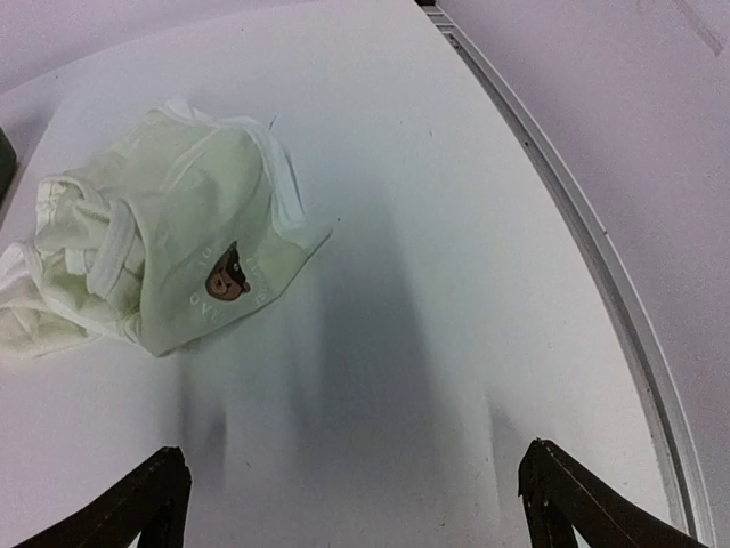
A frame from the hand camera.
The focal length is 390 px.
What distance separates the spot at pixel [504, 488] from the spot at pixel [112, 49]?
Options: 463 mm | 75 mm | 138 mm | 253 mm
463 mm
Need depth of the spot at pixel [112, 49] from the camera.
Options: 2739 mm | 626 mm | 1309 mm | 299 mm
299 mm
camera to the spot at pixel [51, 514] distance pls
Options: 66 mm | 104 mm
104 mm
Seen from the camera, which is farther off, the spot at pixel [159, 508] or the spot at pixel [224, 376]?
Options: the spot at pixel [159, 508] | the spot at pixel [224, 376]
the spot at pixel [224, 376]
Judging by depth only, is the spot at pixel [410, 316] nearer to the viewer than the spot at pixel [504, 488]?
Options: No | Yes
No
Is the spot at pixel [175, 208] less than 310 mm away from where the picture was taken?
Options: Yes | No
Yes
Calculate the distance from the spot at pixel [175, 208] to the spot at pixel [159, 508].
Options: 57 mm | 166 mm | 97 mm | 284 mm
97 mm
